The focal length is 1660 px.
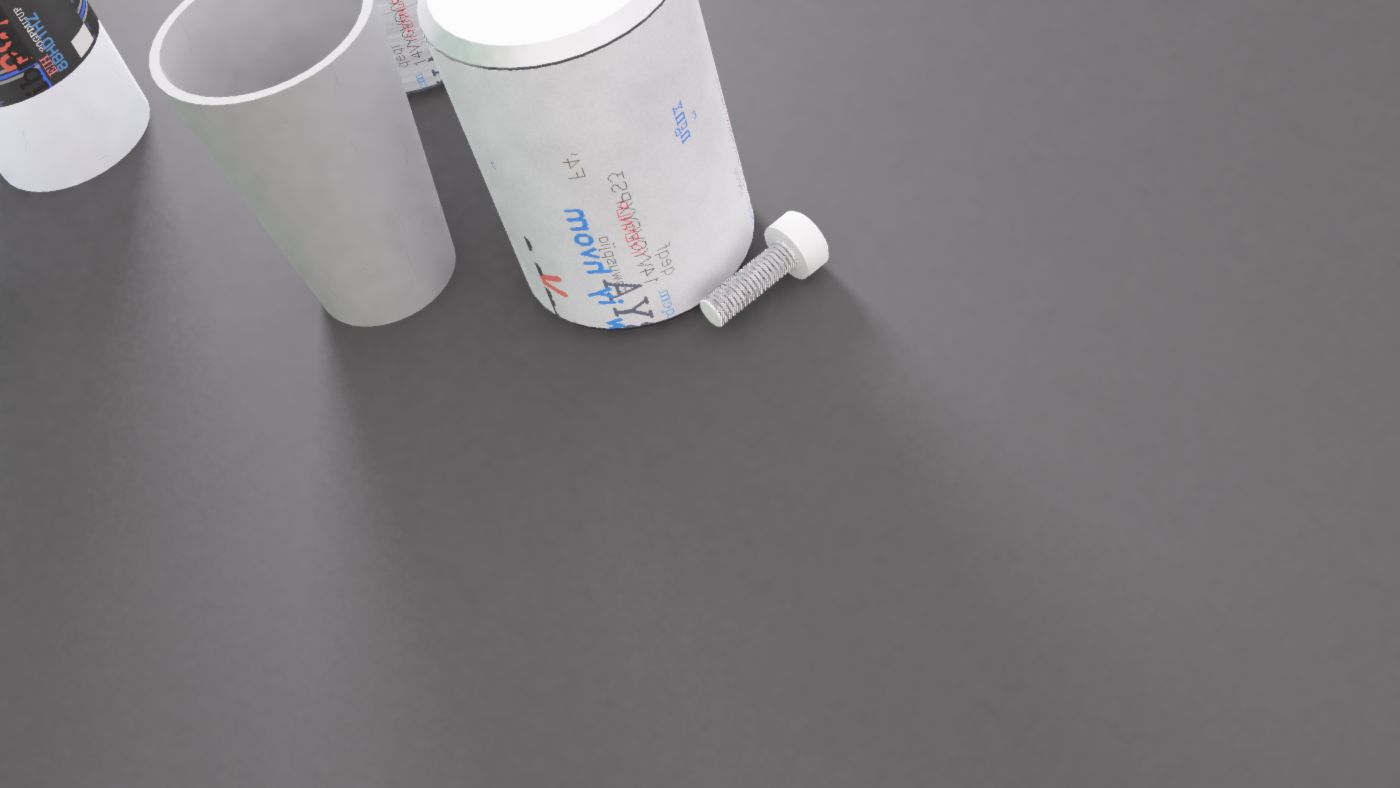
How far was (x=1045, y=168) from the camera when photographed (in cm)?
51.0

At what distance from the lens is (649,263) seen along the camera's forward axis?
0.479 m

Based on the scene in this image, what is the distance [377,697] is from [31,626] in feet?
0.381

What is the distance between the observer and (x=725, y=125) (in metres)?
0.480

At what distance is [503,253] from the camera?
0.538 m

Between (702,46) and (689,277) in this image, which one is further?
(689,277)

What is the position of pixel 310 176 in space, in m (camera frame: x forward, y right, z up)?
(0.471, -0.111, 0.062)

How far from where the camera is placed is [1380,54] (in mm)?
511

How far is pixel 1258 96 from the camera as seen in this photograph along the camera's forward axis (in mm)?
511

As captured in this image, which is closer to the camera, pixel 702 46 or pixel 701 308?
pixel 702 46

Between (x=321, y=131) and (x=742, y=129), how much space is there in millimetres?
151

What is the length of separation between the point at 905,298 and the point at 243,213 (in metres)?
0.240

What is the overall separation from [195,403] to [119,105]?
0.147 metres

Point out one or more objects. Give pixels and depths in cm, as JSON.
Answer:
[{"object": "cup", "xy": [315, 144], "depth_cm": 46.3}]

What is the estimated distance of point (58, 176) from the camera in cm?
60.6

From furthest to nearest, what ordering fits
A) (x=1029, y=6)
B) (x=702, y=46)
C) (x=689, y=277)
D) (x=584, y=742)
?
(x=1029, y=6) → (x=689, y=277) → (x=702, y=46) → (x=584, y=742)

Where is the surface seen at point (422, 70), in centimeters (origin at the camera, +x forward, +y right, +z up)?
(58.9, -9.8, 11.5)

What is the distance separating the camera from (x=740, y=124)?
553mm
